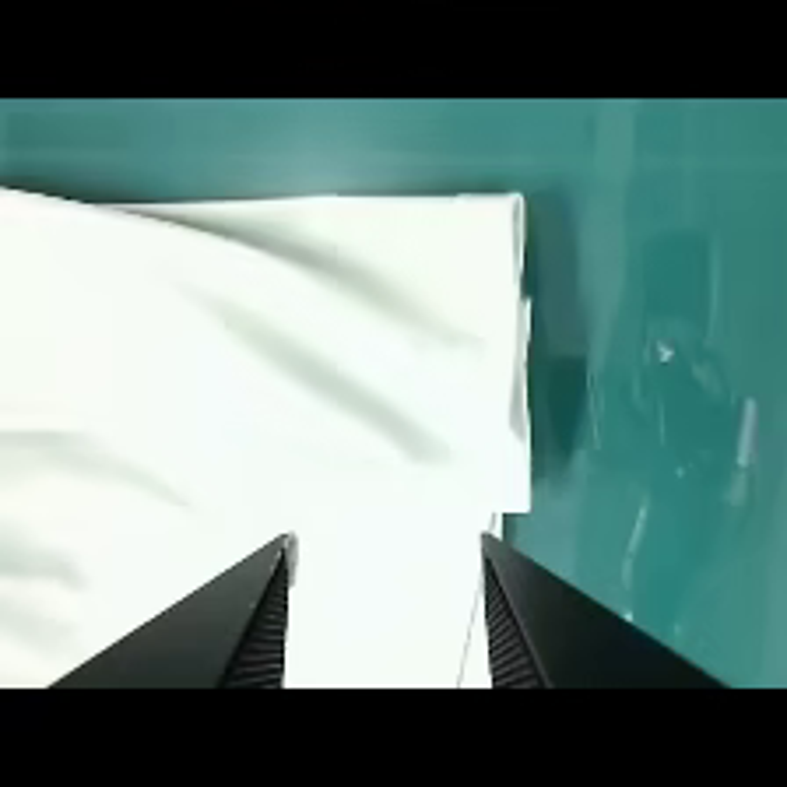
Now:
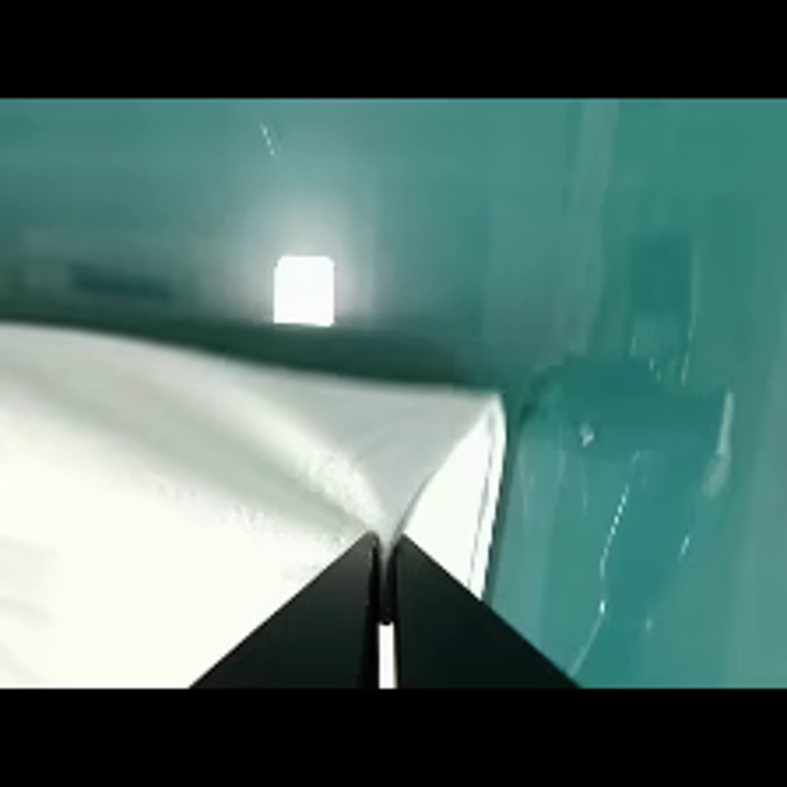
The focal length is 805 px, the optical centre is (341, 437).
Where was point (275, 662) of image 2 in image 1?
on the gripper
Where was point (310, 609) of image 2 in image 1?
on the gripper
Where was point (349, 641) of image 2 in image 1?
on the gripper
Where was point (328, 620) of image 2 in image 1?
on the gripper
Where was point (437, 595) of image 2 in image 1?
on the gripper
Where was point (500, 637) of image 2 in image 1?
on the gripper
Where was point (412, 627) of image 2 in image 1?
on the gripper
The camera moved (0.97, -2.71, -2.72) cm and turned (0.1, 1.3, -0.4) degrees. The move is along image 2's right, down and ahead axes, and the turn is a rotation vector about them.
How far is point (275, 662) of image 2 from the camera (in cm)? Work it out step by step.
In image 1: it moves with the camera, so can't triangulate
Depth by eye ≈ 10.9 cm
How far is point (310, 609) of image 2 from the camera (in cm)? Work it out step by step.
In image 1: it moves with the camera, so can't triangulate
Depth by eye ≈ 12.8 cm
